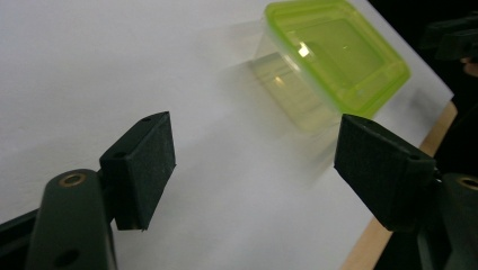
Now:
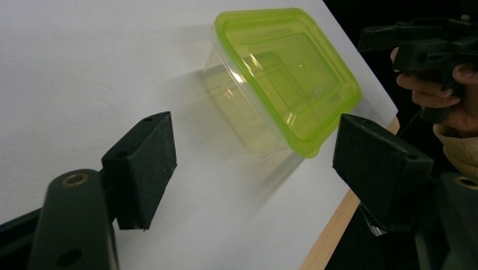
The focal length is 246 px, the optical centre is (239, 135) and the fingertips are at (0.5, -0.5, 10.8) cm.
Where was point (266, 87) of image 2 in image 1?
[318, 68]
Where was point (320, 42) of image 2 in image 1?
[361, 26]
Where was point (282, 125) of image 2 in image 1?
[337, 100]
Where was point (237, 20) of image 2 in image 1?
[283, 10]
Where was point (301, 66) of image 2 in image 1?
[345, 48]
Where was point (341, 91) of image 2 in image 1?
[386, 71]
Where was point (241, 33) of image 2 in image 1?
[287, 22]
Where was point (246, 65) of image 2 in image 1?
[295, 47]
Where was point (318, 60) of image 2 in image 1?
[361, 43]
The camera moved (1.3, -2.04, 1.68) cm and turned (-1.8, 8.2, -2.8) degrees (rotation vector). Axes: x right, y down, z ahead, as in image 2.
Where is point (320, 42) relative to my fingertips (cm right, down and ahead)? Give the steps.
Match in image 1: (361, 26)
Lens distortion: small
With the camera's turn undone = (361, 26) rotated by (1.8, -8.2, 2.8) degrees = (326, 28)
Disparity in y = 28 − 42 = -14 px
Pixels from centre = 28 − 135 = -107 px
Depth = (focal length × move down − pixels from centre × move ahead) / disparity = (246 × (-2.04) − (-107) × 1.68) / (-14) = (-501.84 − (-179.76)) / (-14) = -322.08 / (-14) = 23.0 cm
Right of the camera ≈ 7.7 cm
Down from the camera ≈ -8.8 cm
From the fingertips = (right, down, depth) − fingertips = (7.7, -8.8, 23.0) − (0.5, -0.5, 10.8) = (7.2, -8.3, 12.2) cm
Between the fingers? no
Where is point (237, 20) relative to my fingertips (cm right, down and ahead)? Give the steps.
Match in image 1: (283, 10)
Lens distortion: small
With the camera's turn undone = (283, 10) rotated by (1.8, -8.2, 2.8) degrees = (254, 4)
Disparity in x = 254 − 237 = 17 px
Pixels from centre = 254 − 239 = 15 px
Depth = (focal length × move right − pixels from centre × move ahead) / disparity = (246 × 1.3 − 15 × 1.68) / 17 = (319.8 − 25.2) / 17 = 294.6 / 17 = 17.3 cm
Right of the camera = (x − centre x) × depth / focal length = (237 − 239) × 17.3 / 246 = -0.1 cm
Down from the camera = (y − centre y) × depth / focal length = (20 − 135) × 17.3 / 246 = -8.1 cm
From the fingertips = (right, down, depth) − fingertips = (-0.1, -8.1, 17.3) − (0.5, -0.5, 10.8) = (-0.6, -7.6, 6.5) cm
Between the fingers? no
